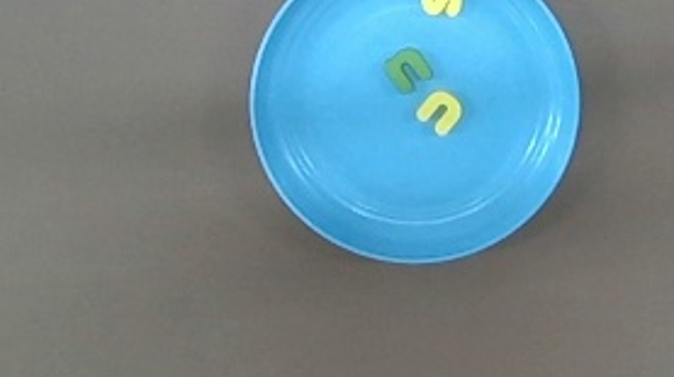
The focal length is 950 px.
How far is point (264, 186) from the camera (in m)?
0.599
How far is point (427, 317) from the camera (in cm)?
61.5
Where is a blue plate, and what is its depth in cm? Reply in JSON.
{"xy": [414, 88], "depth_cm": 58.2}
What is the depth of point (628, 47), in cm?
58.7
